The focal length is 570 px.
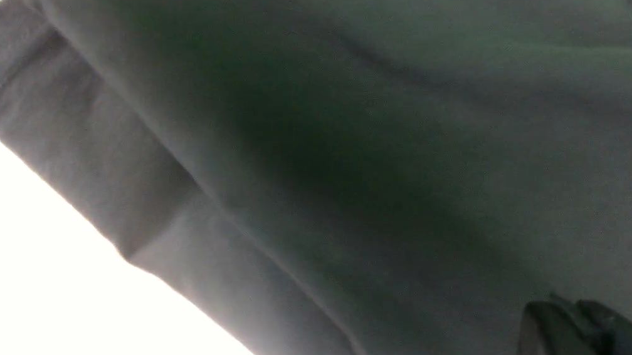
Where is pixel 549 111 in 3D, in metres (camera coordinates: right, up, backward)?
(0.092, 0.026, -0.220)

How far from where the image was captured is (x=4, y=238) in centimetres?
26.6

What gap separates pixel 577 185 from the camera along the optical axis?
219mm

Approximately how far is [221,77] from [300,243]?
0.077 m

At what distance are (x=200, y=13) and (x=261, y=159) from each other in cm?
6.6

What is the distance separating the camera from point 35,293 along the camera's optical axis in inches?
10.42

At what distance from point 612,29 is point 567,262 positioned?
0.303ft

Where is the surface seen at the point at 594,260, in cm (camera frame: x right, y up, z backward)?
(10.9, -3.2, -21.6)

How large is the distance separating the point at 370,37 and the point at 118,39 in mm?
106

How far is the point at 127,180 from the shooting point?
0.824ft

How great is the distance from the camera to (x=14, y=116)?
0.259m

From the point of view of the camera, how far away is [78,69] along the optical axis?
0.847 feet

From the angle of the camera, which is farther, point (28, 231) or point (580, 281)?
point (28, 231)

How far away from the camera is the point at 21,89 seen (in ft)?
0.852

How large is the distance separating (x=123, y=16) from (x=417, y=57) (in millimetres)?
125

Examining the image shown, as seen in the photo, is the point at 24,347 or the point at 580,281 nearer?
the point at 580,281

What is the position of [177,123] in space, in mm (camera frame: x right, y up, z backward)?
(-58, 23, -245)

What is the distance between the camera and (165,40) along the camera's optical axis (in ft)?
0.809

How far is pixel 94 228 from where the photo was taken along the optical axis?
25.3cm

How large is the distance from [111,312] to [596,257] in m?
0.205
